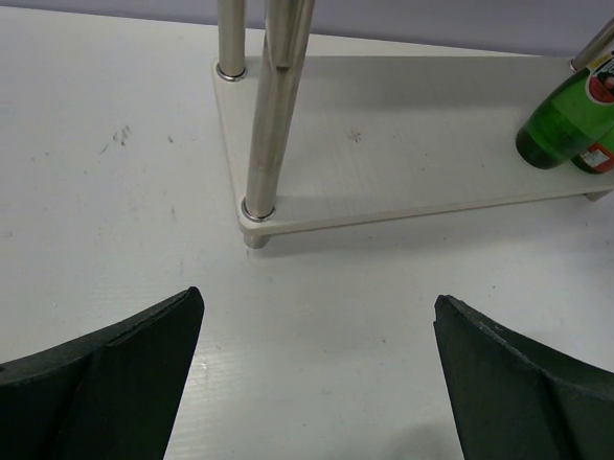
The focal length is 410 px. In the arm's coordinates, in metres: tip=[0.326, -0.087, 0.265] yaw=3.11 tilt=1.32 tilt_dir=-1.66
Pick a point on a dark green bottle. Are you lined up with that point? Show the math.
Dark green bottle: at (591, 101)
Where the gripper would land, going straight down: (262, 384)
Gap right in the image: about 0.268 m
Gap up in the image: about 0.242 m
Image right, in the arm's axes = (cos(yaw), sin(yaw)) = (cos(3.11), sin(3.11)) = (-1.000, 0.032)
Image up, in the arm's axes = (-sin(yaw), cos(yaw)) = (-0.032, -1.000)
Move = gap right * image right + gap up * image up = 0.268 * (-1.000, 0.032) + 0.242 * (-0.032, -1.000) = (-0.276, -0.233) m
New position = tip + move = (0.326, -0.087) + (-0.276, -0.233) = (0.050, -0.320) m
Distance to move = sqrt((-0.276)^2 + (-0.233)^2) = 0.361 m
Lined up (within 0.02 m)? 0.361 >= 0.02, so no
